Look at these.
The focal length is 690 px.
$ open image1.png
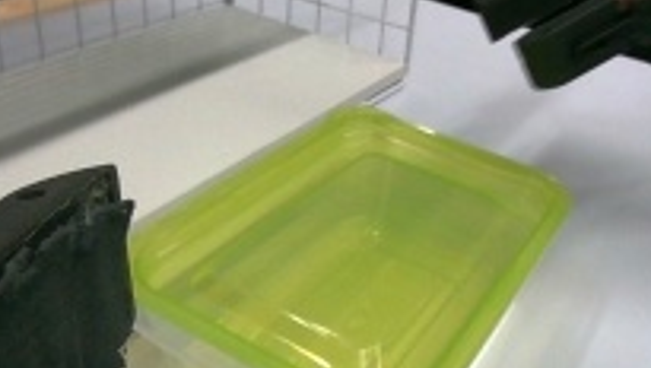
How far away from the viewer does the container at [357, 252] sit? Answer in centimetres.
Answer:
Close to 30.4 cm.
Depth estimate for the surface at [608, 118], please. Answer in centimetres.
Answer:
The surface at [608, 118] sits about 43.8 cm away.
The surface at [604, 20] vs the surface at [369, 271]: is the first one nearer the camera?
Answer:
Yes
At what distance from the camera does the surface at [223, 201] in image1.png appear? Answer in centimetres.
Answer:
Around 24.7 cm.
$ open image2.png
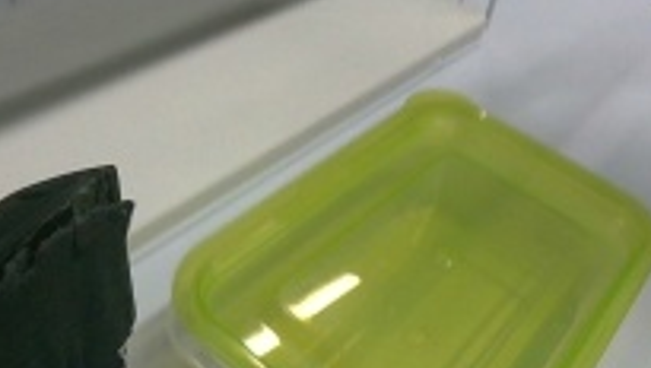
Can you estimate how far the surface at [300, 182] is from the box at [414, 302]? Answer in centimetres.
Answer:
About 6.8 cm.
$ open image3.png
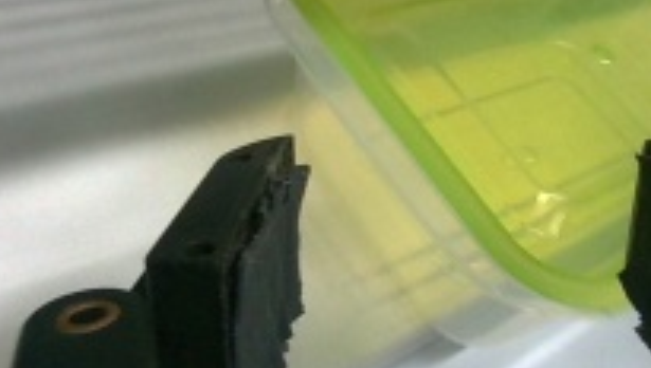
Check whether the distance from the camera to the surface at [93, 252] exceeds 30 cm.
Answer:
No
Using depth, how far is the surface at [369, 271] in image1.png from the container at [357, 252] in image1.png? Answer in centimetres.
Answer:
I get 1.4 cm.
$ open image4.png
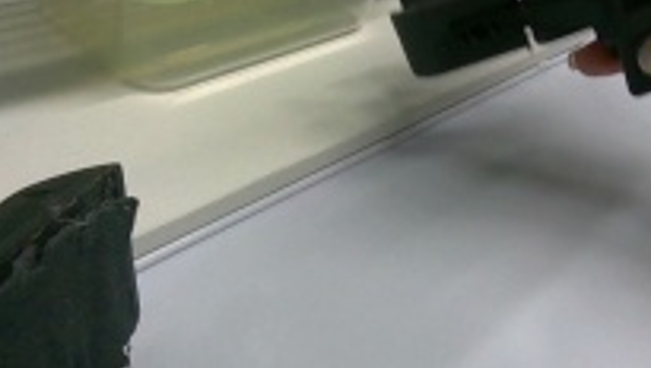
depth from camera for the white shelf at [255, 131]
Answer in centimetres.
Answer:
Around 25.3 cm.
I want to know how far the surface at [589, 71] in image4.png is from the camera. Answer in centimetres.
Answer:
It's 24.4 cm away.
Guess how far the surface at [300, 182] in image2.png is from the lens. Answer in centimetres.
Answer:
Approximately 23.5 cm.
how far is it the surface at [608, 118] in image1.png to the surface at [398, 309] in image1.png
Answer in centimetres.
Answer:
Best guess: 24.6 cm.
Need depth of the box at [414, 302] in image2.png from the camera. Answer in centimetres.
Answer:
26.2 cm, roughly.
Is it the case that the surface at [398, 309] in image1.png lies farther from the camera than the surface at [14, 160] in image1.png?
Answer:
No
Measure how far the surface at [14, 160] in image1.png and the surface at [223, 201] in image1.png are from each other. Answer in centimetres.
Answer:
Around 12.7 cm, point to point.
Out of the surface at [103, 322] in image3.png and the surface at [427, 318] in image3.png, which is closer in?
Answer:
Pretty sure it's the surface at [103, 322] in image3.png.
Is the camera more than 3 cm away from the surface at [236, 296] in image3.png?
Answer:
Yes
